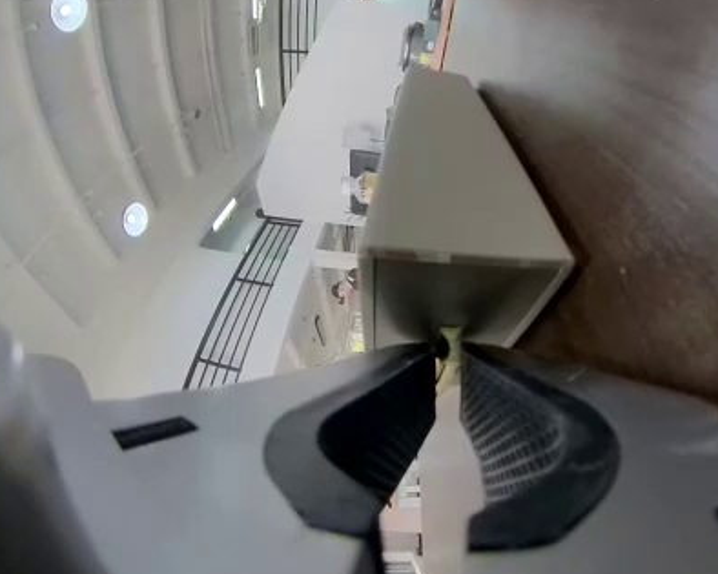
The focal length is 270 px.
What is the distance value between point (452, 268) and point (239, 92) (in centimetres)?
697.7

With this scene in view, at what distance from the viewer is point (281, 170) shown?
4334 millimetres

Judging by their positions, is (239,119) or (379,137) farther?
(239,119)

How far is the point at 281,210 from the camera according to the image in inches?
199.10

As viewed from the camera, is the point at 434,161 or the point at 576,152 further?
the point at 434,161

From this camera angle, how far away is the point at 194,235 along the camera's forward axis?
5.039m

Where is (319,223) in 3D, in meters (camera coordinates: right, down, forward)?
(-0.753, -1.152, 5.174)

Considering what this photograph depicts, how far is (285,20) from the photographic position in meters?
3.500

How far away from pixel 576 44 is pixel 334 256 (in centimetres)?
491.4

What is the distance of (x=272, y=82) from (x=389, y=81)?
3.379 metres

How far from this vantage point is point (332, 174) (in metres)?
4.072

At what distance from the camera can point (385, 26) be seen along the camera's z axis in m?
2.280

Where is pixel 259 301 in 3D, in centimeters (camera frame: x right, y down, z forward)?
(-157.6, 25.8, 460.8)

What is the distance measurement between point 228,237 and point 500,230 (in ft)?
19.263

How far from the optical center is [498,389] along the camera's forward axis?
0.084 m

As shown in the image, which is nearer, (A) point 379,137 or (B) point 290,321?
(A) point 379,137

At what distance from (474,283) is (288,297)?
4603mm

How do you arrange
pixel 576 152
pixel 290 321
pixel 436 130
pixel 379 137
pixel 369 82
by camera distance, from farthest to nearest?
pixel 290 321 > pixel 379 137 > pixel 369 82 > pixel 436 130 > pixel 576 152

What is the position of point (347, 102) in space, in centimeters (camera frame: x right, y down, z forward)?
(-28.1, -231.9, 312.1)

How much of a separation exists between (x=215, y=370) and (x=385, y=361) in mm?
4620

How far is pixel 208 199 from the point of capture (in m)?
5.348

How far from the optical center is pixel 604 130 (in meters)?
0.054

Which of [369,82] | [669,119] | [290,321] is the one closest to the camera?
[669,119]
